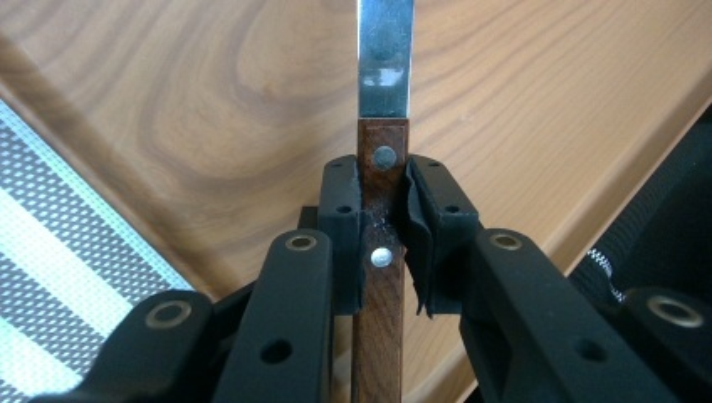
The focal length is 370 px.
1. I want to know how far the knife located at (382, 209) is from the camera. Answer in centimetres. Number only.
9.5
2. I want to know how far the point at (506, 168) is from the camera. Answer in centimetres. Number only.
16.0
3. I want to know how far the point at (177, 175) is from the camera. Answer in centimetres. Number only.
10.7
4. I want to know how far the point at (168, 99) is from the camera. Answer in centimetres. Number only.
10.5
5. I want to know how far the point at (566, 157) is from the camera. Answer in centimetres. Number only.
17.5
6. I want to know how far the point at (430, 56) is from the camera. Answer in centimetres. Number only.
13.9
